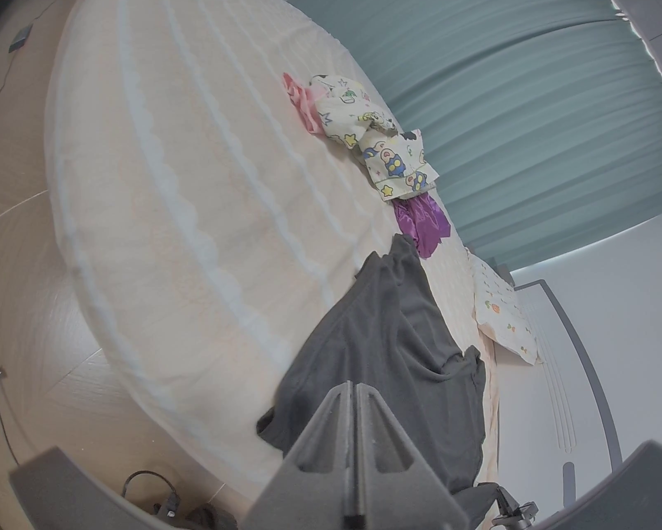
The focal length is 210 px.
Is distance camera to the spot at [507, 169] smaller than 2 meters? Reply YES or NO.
YES
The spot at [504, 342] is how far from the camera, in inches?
27 inches
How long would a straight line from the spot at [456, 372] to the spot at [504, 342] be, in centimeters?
56 centimeters
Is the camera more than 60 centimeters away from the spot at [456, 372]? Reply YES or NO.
NO
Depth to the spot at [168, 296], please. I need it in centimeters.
11 centimeters
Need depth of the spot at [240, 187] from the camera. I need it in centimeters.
17 centimeters
